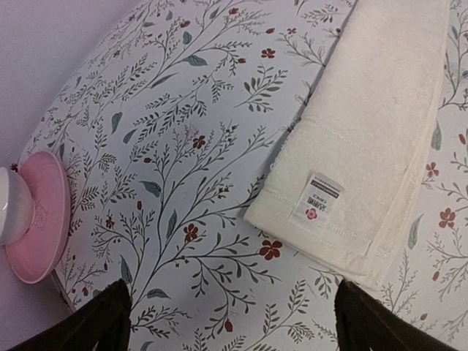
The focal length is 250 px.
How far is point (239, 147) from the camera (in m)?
0.24
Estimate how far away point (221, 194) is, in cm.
22.9
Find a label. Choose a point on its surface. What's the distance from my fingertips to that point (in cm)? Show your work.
Where the fingertips would meet: at (232, 298), depth ≈ 9.4 cm
Label: at (311, 213), depth ≈ 20.1 cm
Ahead = object depth - fingertip depth = 20.1 - 9.4 = 10.7 cm
Right of the fingertips ≈ 6.6 cm
Down from the fingertips ≈ -1.7 cm
Distance = sqrt(ahead^2 + right^2 + down^2) = sqrt(10.7^2 + 6.6^2 + (-1.7)^2) = 12.7 cm
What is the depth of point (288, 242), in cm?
20.0
